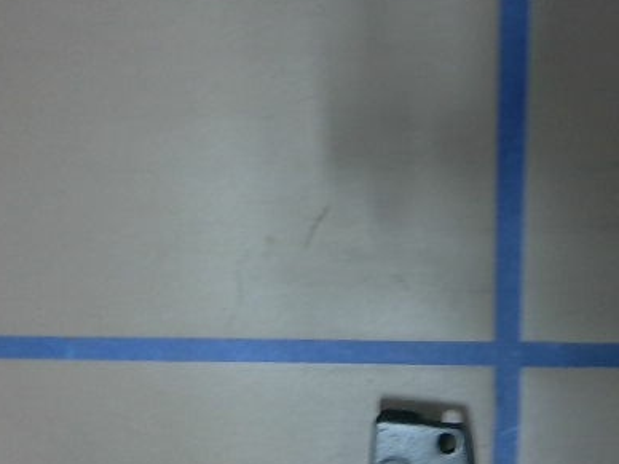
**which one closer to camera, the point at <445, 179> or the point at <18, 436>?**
The point at <445, 179>

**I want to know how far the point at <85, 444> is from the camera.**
~31.6 centimeters

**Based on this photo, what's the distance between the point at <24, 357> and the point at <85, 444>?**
~4.3 centimeters

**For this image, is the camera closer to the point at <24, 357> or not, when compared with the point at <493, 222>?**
No

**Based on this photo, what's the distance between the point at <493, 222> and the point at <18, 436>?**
~21.3 centimeters

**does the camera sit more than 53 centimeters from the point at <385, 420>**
No

